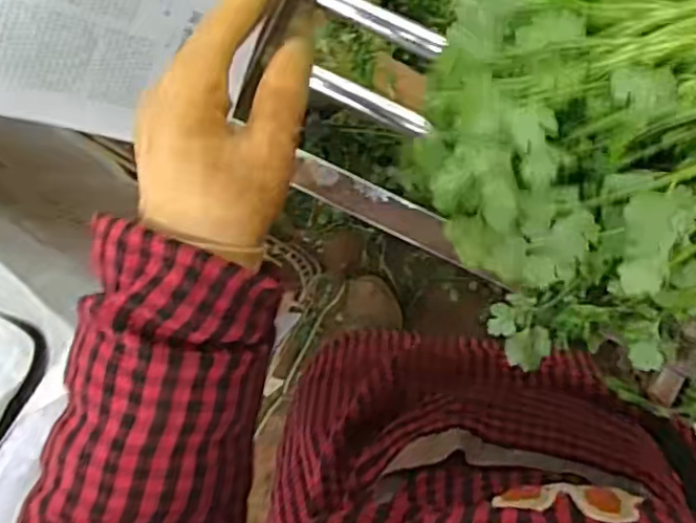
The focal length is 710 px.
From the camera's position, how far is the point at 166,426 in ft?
1.083

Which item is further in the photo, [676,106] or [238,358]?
[238,358]

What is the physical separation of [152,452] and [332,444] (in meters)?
0.260

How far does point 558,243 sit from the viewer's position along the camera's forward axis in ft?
1.085

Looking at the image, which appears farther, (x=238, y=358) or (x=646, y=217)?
(x=238, y=358)

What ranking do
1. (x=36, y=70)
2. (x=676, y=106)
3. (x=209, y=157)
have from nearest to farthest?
1. (x=676, y=106)
2. (x=209, y=157)
3. (x=36, y=70)

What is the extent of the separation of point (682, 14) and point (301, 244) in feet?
3.524

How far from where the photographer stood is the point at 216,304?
0.324m

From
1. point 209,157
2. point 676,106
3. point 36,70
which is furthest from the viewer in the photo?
point 36,70

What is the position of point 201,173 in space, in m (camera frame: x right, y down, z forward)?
(-0.063, -0.040, 0.314)

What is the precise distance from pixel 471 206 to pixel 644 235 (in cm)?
7.7

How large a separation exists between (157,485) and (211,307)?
0.268 ft

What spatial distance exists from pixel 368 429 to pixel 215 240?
0.316 m

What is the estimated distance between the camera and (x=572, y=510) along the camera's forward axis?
331mm

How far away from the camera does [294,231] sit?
130.2 centimetres

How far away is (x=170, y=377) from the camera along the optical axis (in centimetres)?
32.7

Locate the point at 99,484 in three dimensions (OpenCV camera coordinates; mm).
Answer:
(-106, 94, 333)

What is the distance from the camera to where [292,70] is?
0.331 metres

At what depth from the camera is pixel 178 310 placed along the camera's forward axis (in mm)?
318

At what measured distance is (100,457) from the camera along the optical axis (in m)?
0.329

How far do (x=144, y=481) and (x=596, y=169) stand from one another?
0.240 m

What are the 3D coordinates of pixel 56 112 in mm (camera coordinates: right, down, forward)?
(-201, -106, 501)
